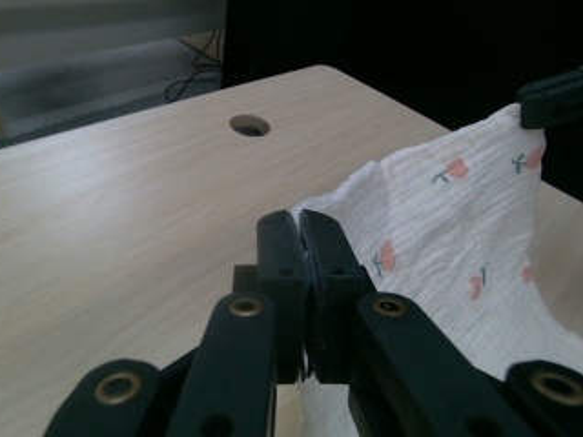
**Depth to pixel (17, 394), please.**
The camera is 21.0 centimeters from pixel (17, 394).

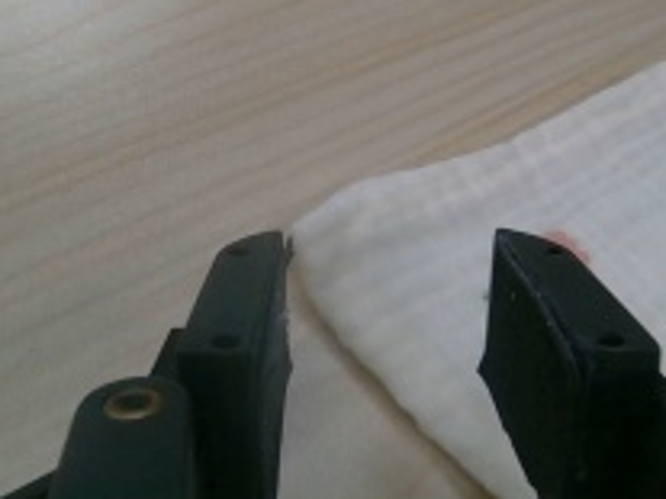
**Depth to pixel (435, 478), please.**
The camera is 12.7 centimeters from pixel (435, 478).

